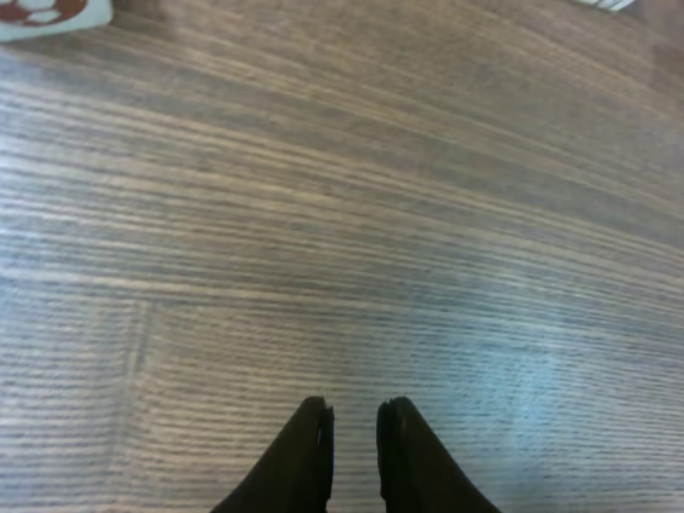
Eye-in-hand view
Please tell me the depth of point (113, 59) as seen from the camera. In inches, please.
4.8 inches, roughly.
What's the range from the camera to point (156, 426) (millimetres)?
The camera is 121 millimetres from point (156, 426).
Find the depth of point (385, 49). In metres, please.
Point (385, 49) sits about 0.148 metres away.
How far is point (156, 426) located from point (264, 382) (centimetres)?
Just about 2.9 centimetres.
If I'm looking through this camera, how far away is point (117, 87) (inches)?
Point (117, 87) sits about 4.8 inches away.
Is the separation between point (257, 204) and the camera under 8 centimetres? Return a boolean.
False
